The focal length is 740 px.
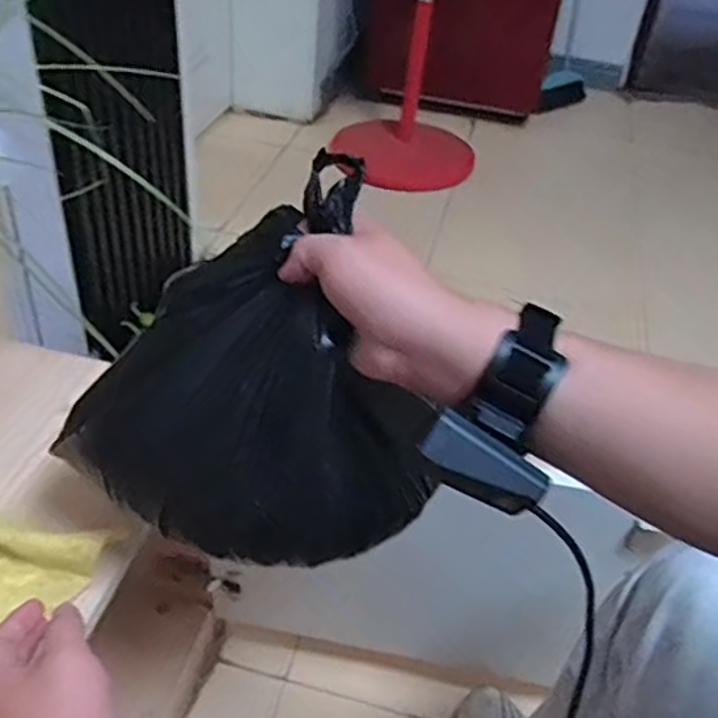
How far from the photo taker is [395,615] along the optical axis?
3.333 feet

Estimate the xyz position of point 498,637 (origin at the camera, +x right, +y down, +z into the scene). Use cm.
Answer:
(18.6, 37.0, 99.0)

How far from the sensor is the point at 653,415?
0.368 metres

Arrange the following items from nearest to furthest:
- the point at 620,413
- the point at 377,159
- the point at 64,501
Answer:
the point at 620,413, the point at 64,501, the point at 377,159

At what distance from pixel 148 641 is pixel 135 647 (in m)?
0.018

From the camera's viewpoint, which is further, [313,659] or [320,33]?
[320,33]

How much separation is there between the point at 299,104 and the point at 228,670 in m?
2.116

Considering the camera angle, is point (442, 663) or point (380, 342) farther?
point (442, 663)

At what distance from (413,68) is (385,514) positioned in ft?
7.524

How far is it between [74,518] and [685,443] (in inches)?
18.88

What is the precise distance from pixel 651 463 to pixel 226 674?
31.82 inches

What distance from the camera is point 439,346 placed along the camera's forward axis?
1.307 ft

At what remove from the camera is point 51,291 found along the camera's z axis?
3.852 ft

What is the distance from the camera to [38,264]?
3.702ft

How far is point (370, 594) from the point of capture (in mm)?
1014

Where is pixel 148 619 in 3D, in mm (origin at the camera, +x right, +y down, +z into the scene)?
(-270, 335, 957)

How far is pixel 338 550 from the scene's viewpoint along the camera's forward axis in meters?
0.502

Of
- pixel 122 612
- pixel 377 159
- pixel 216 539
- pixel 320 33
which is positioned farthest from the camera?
pixel 320 33

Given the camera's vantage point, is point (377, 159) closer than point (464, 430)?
No

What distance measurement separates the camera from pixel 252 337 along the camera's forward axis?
44.0cm

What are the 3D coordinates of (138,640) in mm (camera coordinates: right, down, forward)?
(-279, 355, 941)

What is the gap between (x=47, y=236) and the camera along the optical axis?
1.137 meters

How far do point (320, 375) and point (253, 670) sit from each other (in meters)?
0.718
